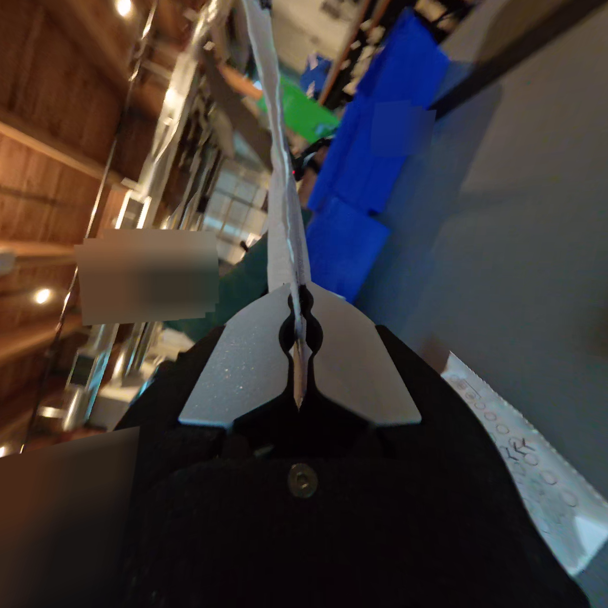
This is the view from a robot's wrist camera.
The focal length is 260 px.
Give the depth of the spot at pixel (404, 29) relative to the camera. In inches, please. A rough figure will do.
I'd say 15 in.
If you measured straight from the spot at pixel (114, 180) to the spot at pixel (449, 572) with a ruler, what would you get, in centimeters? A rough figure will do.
That's roughly 505 cm.
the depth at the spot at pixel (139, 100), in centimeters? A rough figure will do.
Maybe 374 cm.
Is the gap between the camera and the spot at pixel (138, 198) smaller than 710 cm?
yep
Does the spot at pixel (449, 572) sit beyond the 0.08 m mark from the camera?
nope
